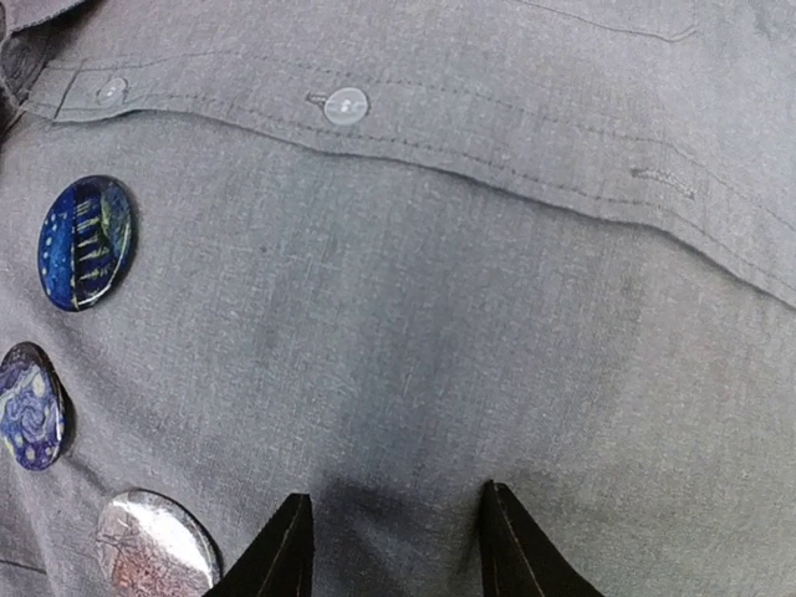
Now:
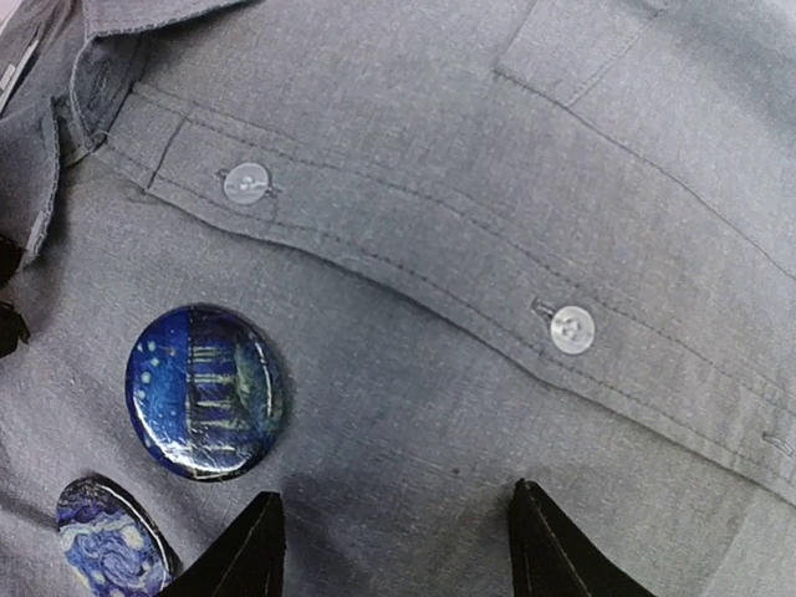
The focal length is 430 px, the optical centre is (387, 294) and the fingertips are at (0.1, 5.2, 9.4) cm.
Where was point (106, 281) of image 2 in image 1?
[31, 192]
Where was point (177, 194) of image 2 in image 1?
[71, 114]
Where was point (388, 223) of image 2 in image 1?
[190, 74]
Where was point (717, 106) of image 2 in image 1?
out of view
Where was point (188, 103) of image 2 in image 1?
[81, 61]
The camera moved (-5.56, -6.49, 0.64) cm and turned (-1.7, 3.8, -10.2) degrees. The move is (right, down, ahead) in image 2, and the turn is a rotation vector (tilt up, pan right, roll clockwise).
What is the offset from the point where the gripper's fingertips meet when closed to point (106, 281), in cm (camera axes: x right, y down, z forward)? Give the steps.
Same point in image 1: (31, 192)
Lens distortion: too large to triangulate
Depth by eye ≈ 10.3 cm
Right of the camera ≈ -7.9 cm
Down from the camera ≈ -0.4 cm
From the fingertips = (right, down, depth) − fingertips = (-7.9, -0.4, 10.3) − (0.1, 5.2, 9.4) = (-8.0, -5.6, 0.9) cm
If I closed now, would that point be between the fingertips? no
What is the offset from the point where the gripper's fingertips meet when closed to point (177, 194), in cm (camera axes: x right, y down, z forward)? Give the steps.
Same point in image 1: (71, 114)
Lens distortion: too large to triangulate
Depth by eye ≈ 10.5 cm
Right of the camera ≈ -5.7 cm
Down from the camera ≈ -2.7 cm
From the fingertips = (right, down, depth) − fingertips = (-5.7, -2.7, 10.5) − (0.1, 5.2, 9.4) = (-5.8, -7.9, 1.1) cm
If I closed now, would that point be between the fingertips? no
